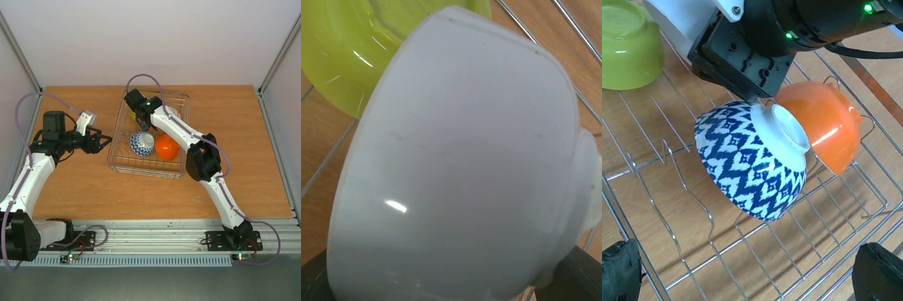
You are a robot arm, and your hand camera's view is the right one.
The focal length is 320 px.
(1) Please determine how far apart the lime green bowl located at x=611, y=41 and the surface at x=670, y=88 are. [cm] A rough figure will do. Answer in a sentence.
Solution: The surface at x=670, y=88 lies at a distance from the lime green bowl located at x=611, y=41 of about 10 centimeters.
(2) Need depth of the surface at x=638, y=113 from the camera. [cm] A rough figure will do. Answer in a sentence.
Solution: In camera coordinates, the surface at x=638, y=113 has a depth of 36 centimeters.
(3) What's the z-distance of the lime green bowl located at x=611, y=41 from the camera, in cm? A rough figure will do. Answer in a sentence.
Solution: The z-distance from the camera to the lime green bowl located at x=611, y=41 is 31 centimeters.
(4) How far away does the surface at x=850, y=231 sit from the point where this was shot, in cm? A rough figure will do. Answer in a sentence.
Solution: The surface at x=850, y=231 appears at a camera distance of 38 centimeters.
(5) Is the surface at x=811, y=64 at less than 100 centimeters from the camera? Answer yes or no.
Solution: Yes.
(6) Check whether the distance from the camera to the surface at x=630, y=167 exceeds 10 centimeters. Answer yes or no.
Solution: Yes.
